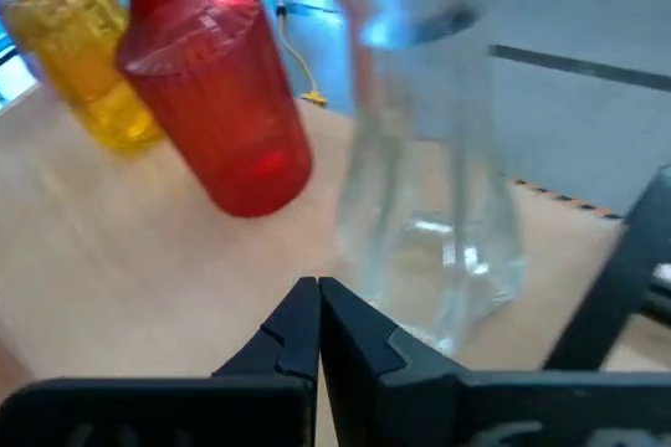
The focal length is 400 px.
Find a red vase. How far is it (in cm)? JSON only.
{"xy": [196, 56], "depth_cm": 13.3}
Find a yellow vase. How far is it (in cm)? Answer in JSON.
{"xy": [67, 31], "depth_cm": 20.3}
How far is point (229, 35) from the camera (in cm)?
13.4
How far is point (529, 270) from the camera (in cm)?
14.7
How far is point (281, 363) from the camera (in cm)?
6.2
